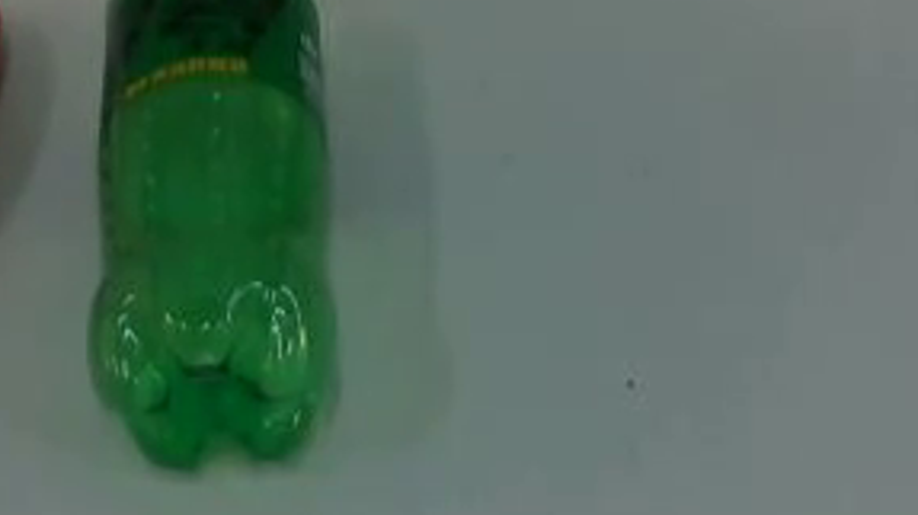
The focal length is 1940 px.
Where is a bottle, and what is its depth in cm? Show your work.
Pixel: (212, 302)
Edges: (100, 153), (324, 153)
Span in pixels = 324 - 100 = 224 px
Real span: about 6.0 cm
Distance = focal length * real span / span in pixels = 1940 * 6.0 / 224 = 52.0 cm
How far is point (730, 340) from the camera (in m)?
0.544
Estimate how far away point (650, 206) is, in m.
0.580
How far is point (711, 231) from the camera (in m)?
0.573
